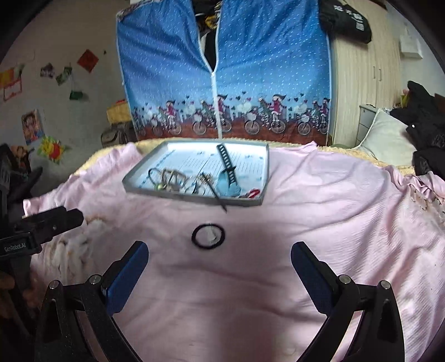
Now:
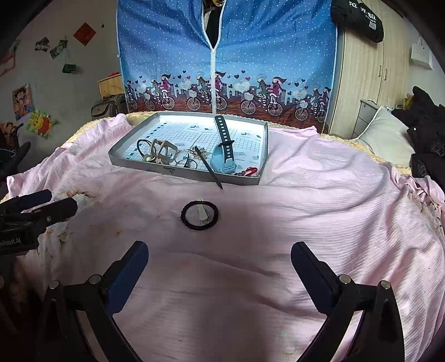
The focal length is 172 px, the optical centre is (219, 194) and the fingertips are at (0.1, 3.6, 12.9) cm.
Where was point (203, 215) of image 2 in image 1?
[211, 236]
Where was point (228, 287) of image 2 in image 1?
[234, 297]
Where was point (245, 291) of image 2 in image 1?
[249, 300]
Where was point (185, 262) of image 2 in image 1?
[195, 277]
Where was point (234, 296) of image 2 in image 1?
[239, 305]
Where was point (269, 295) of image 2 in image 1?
[271, 303]
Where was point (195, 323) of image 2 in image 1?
[205, 329]
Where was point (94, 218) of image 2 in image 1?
[112, 241]
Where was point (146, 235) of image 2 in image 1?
[161, 256]
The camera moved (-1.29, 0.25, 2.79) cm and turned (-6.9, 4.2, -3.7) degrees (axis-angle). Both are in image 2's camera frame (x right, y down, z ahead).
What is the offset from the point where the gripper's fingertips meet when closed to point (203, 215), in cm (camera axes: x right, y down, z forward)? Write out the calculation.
Same point in image 1: (211, 236)
Lens distortion: small
Without the rotation = (211, 236) rotated by (6.9, -4.2, 3.7) degrees = (197, 214)
Shift in x = 197 - 203 = -6 px, too small to triangulate
Estimated depth ≈ 24.6 cm
Right of the camera = (x - centre x) * depth / focal length = (203 - 219) * 24.6 / 172 = -2.3 cm
Down from the camera = (y - centre y) * depth / focal length = (215 - 194) * 24.6 / 172 = 3.0 cm
Offset = (right, down, depth) - fingertips = (-2.3, 3.0, 24.6) - (0.1, 3.6, 12.9) = (-2.4, -0.6, 11.7) cm
Would the fingertips close on that exact spot? no
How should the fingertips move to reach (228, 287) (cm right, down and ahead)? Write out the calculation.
Same point in image 1: (234, 297)
Lens distortion: too large to triangulate
Estimated depth ≈ 16.2 cm
Right of the camera ≈ 0.9 cm
Down from the camera ≈ 9.9 cm
Offset = (right, down, depth) - fingertips = (0.9, 9.9, 16.2) - (0.1, 3.6, 12.9) = (0.8, 6.3, 3.3) cm
Would the fingertips close on that exact spot? no
